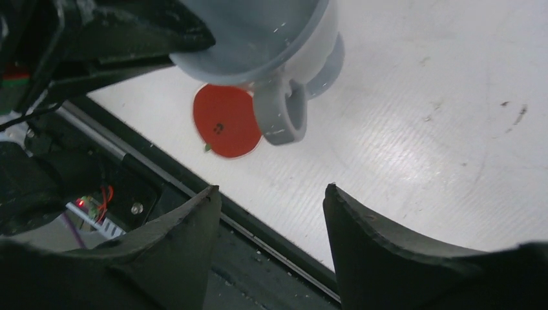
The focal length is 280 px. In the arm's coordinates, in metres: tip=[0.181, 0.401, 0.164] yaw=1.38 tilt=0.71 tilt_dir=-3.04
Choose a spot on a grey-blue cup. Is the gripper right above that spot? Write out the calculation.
Grey-blue cup: at (278, 62)
Spot straight below the gripper: (307, 146)
Error right in the image ≈ 0.008 m, after correcting for the viewing angle (in raw pixels, the point is left of the landing spot)
Error up in the image ≈ 0.062 m
Image right, in the arm's axes = (cos(yaw), sin(yaw)) = (cos(1.38), sin(1.38)) = (0.190, 0.982)
Image up, in the arm's axes = (-sin(yaw), cos(yaw)) = (-0.982, 0.190)
Move = error right · image right + error up · image up = 0.008 · (0.190, 0.982) + 0.062 · (-0.982, 0.190) = (-0.059, 0.020) m
New position = tip + move = (0.181, 0.401) + (-0.059, 0.020) = (0.122, 0.421) m
Distance to move = √((-0.059)² + 0.020²) = 0.062 m
Lined up (within 0.02 m)? 0.062 ≥ 0.02, so no
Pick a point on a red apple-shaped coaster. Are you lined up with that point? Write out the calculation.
Red apple-shaped coaster: at (225, 122)
Spot straight below the gripper: (307, 146)
Error right in the image ≈ -0.090 m
Error up in the image ≈ 0.023 m
Image right, in the arm's axes = (cos(yaw), sin(yaw)) = (cos(1.38), sin(1.38)) = (0.190, 0.982)
Image up, in the arm's axes = (-sin(yaw), cos(yaw)) = (-0.982, 0.190)
Move = error right · image right + error up · image up = -0.090 · (0.190, 0.982) + 0.023 · (-0.982, 0.190) = (-0.040, -0.084) m
New position = tip + move = (0.181, 0.401) + (-0.040, -0.084) = (0.141, 0.317) m
Distance to move = √((-0.040)² + (-0.084)²) = 0.093 m
Lined up (within 0.02 m)? 0.093 ≥ 0.02, so no
